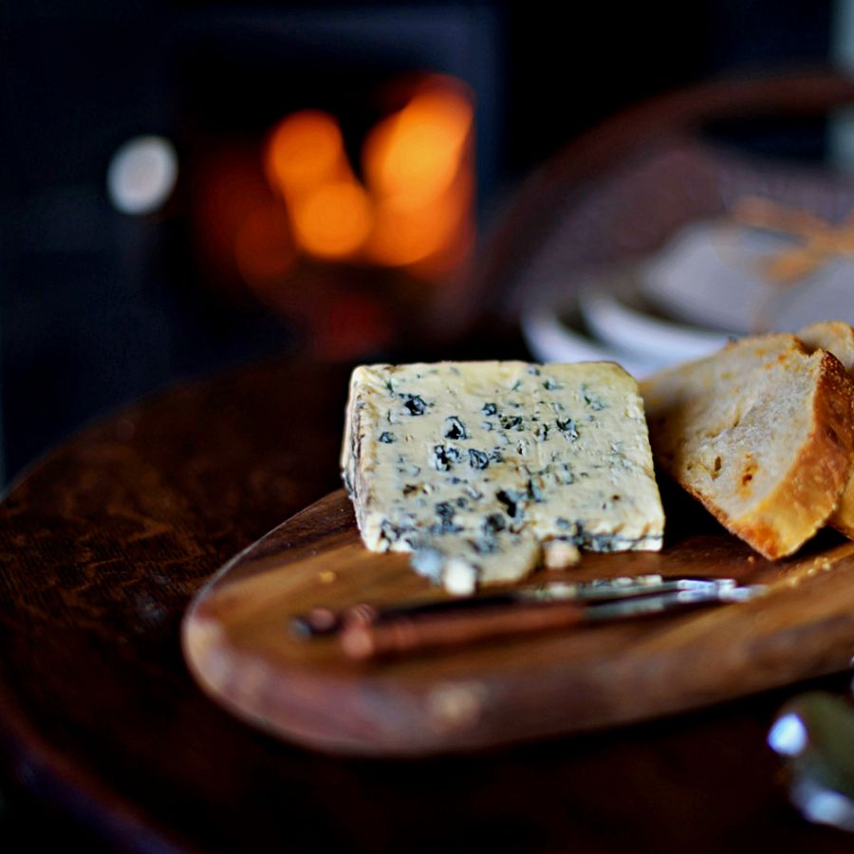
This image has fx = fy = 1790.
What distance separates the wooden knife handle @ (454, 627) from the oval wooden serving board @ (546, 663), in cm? approximately 3.4 cm
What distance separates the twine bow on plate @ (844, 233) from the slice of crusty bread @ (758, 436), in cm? approximately 34.1 cm
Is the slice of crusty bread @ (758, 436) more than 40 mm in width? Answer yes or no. yes
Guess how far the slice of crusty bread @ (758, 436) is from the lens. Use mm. approximately 723 mm
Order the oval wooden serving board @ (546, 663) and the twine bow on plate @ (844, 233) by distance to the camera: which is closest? the oval wooden serving board
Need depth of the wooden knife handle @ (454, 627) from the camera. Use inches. approximately 24.0 in
